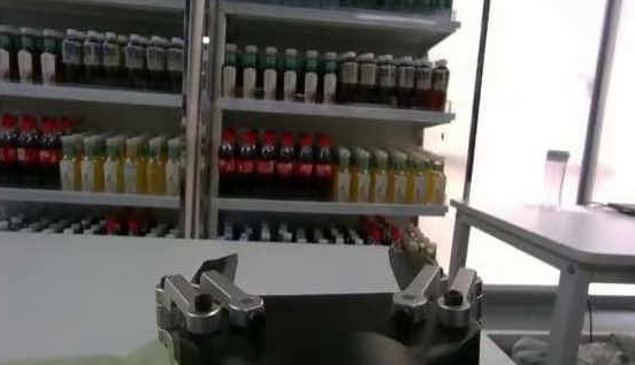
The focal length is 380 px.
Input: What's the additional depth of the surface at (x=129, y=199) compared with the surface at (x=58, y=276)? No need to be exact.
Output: 0.8 meters
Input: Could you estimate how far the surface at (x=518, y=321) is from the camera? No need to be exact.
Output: 2.1 meters
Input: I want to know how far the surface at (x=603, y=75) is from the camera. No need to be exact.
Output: 2.0 meters
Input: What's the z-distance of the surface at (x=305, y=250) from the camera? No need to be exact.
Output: 0.7 meters
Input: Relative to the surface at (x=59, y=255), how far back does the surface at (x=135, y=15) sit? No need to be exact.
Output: 0.9 meters
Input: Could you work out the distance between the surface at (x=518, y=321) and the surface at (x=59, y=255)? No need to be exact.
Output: 2.2 meters
